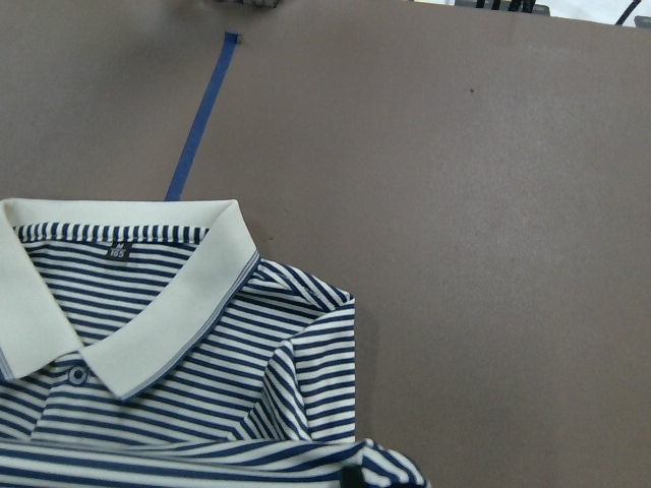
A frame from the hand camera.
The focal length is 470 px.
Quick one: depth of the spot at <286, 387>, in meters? The spot at <286, 387> has a depth from the camera of 0.25 m.
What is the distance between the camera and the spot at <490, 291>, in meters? Relative to the camera, the spot at <490, 291> sits at a depth of 0.28 m.
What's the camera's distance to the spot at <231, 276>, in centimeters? The spot at <231, 276> appears at a camera distance of 29 cm.
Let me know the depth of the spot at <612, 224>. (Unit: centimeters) The distance from the camera to the spot at <612, 224> is 29 cm.
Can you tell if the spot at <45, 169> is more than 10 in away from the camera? Yes
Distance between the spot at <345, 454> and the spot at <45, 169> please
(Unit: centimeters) The spot at <45, 169> lies at a distance from the spot at <345, 454> of about 29 cm.
